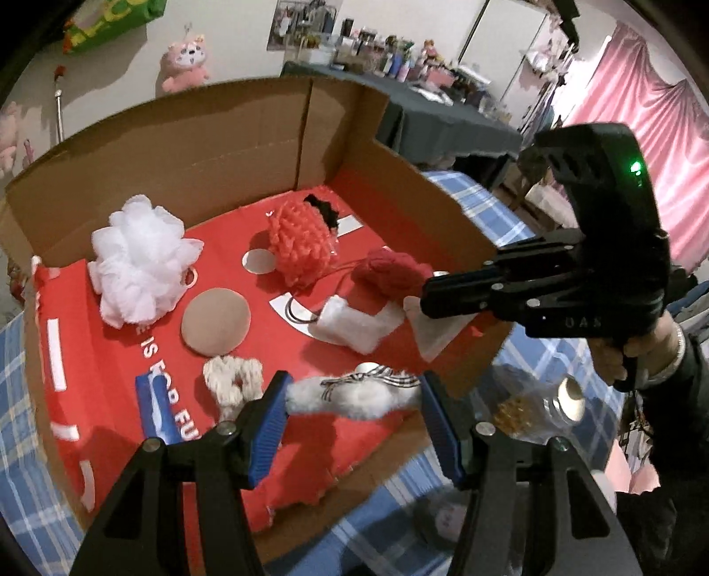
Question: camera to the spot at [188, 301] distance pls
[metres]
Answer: 0.19

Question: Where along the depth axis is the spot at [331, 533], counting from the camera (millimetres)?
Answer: 128

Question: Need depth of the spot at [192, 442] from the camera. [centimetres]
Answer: 7

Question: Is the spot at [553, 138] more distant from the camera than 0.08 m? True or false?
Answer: True

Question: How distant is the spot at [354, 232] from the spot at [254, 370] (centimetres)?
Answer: 18

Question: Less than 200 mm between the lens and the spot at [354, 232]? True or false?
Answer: False

